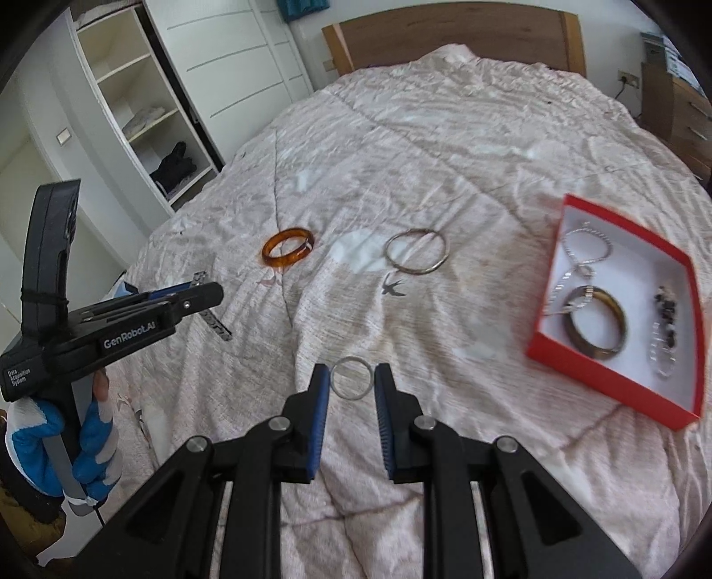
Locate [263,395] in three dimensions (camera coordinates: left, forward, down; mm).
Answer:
(87, 246, 93)

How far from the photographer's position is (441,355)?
20.7 centimetres

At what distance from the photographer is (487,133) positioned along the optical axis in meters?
0.43

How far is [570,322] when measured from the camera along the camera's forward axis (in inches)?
7.03

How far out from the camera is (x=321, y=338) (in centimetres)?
25.3

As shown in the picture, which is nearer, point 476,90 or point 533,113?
point 533,113

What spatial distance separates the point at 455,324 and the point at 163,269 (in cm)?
52.7

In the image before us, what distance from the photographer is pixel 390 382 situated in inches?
4.06

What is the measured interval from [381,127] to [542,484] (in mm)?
699

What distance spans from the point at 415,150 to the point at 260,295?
36.7cm

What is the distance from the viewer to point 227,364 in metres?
0.28

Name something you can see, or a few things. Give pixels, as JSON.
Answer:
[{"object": "red tray", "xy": [545, 330]}, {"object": "dark bangle", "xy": [596, 328]}, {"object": "thin silver bangle", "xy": [416, 255]}, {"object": "thin silver ring", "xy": [352, 379]}, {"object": "amber bangle", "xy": [288, 253]}]

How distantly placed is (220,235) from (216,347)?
0.753 feet

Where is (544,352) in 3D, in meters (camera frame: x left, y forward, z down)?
(-0.142, 0.162, 0.038)

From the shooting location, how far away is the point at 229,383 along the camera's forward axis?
0.27 meters

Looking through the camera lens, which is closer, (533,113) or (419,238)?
(419,238)

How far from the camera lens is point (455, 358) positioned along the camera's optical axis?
200 mm

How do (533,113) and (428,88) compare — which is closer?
(533,113)
